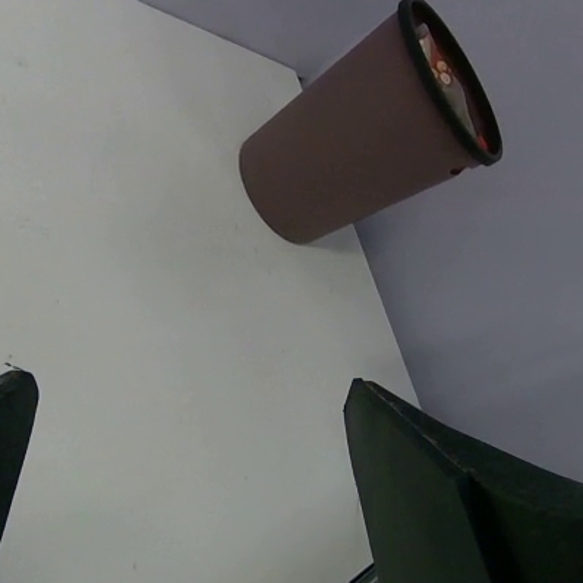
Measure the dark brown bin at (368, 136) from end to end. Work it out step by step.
Actual span ≈ 29.2 cm
Edges: (240, 172), (472, 70)
Apparent span = √((472 - 240)² + (172 - 70)²) = 253 px
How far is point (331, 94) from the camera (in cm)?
60.5
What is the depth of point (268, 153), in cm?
66.9
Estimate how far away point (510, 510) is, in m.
0.068
